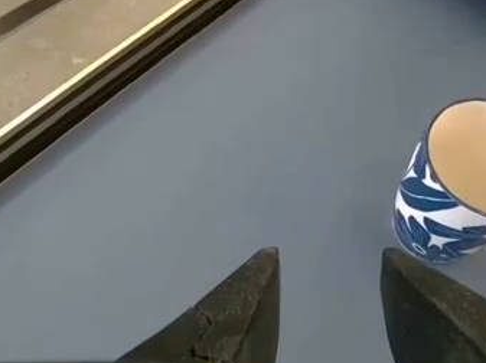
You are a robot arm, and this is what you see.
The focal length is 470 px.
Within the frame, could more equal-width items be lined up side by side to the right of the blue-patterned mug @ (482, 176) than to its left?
No.

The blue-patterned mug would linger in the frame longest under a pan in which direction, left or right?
Right.

